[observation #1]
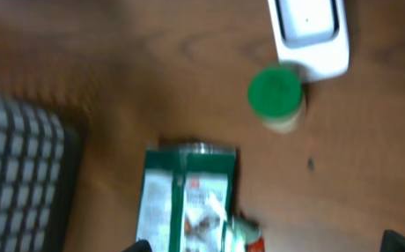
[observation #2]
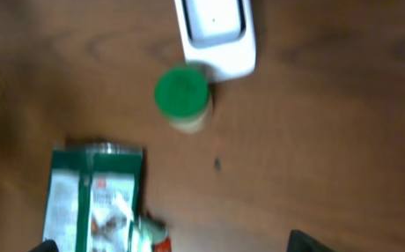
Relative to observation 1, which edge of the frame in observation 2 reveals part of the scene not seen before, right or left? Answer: Right
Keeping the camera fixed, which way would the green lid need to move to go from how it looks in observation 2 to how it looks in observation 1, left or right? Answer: Right
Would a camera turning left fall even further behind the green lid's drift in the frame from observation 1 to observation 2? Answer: No
